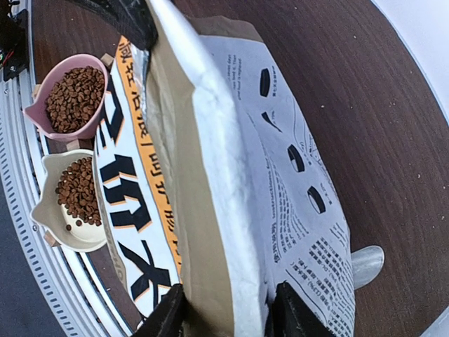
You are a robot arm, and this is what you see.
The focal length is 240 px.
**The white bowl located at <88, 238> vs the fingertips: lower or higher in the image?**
higher

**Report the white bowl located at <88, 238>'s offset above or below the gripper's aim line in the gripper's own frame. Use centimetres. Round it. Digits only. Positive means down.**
11

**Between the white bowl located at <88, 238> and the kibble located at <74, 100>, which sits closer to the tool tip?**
white bowl

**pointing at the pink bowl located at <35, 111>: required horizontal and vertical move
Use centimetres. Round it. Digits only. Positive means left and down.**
(27, -6)

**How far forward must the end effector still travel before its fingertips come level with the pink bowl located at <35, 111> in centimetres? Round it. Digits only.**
20

